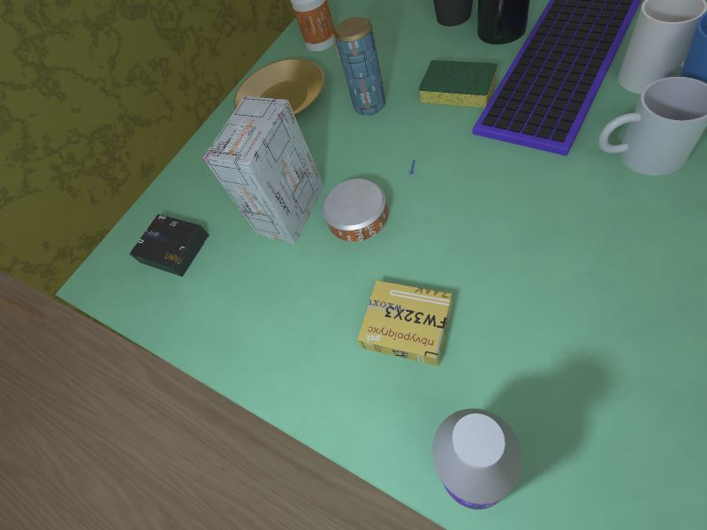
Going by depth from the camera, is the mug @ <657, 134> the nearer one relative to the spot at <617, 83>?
yes
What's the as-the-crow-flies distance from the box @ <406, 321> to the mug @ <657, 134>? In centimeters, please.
34.9 centimeters
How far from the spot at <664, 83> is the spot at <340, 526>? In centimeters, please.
99.9 centimeters
